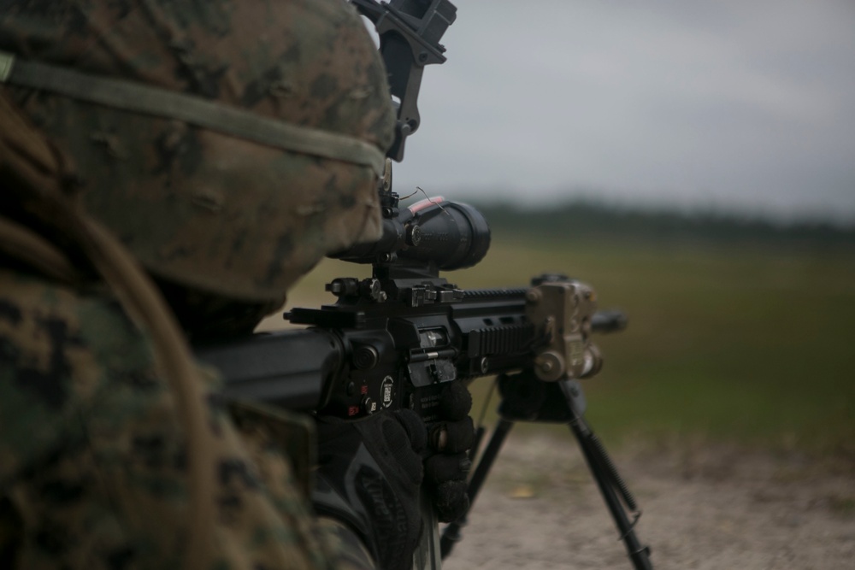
Where along the depth axis is the spot at (63,366), counting from the camera, in m?
Answer: 0.620 m.
Where along the depth axis is the black tactical glove at (451,454), counting from the camera, in m?
Answer: 0.966 m.
Where along the depth axis is the rifle scope at (427,237), counting from the camera, in m?
Answer: 0.990 m.
Where along the depth axis is the bipod leg at (475,484), counting from the camera, in m?
Answer: 1.184 m.
Where along the depth axis is the spot at (310,210), counting from the camera, in m?
Answer: 0.718 m.
Where along the depth axis is the spot at (251,415), counting from the camera, in m?
Answer: 0.666 m.
